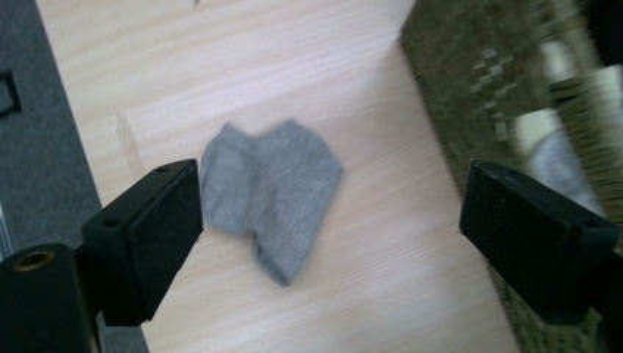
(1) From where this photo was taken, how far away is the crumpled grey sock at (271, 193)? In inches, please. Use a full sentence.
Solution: The crumpled grey sock at (271, 193) has a depth from the camera of 8.3 inches.
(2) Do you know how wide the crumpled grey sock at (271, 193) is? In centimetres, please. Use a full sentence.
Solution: From the image, the width of the crumpled grey sock at (271, 193) is estimated at 9.2 centimetres.
